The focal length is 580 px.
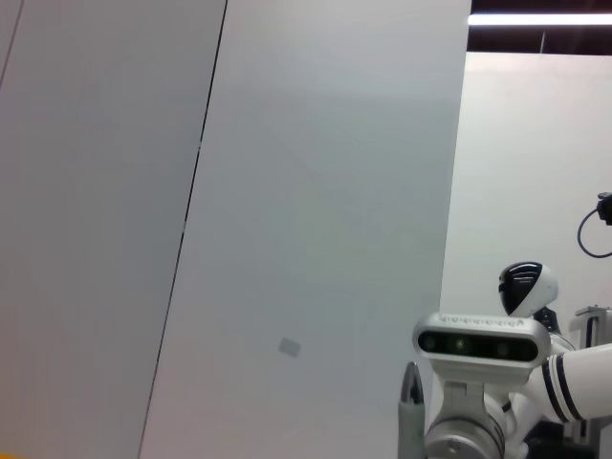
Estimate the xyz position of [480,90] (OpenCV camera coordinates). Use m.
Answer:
(0.890, -0.698, 2.884)

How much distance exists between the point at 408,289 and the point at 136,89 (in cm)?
45.7

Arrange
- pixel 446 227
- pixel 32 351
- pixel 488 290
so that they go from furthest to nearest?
pixel 488 290 → pixel 446 227 → pixel 32 351

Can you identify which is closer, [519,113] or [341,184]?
[341,184]

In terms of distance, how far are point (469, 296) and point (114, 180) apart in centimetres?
208.1

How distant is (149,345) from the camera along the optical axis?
856 mm

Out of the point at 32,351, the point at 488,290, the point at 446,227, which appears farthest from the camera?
the point at 488,290

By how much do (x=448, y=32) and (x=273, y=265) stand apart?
1.448 feet

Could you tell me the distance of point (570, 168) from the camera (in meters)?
2.664

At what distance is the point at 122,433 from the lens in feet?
2.683

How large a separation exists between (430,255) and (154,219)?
0.396m

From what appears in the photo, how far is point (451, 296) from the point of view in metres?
2.556

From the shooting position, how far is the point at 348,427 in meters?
0.806

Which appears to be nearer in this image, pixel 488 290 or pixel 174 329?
pixel 174 329

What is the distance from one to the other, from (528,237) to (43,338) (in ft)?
7.634

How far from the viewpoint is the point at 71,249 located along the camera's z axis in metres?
0.664

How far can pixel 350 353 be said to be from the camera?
0.825m

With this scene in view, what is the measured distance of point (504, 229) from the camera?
102.94 inches

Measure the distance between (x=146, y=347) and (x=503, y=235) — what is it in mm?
2087

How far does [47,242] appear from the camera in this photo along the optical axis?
0.625 meters

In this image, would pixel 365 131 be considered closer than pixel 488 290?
Yes

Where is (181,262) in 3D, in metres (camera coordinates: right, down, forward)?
(-0.183, 0.047, 0.901)

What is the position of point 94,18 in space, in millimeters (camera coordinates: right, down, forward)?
(-231, -241, 663)
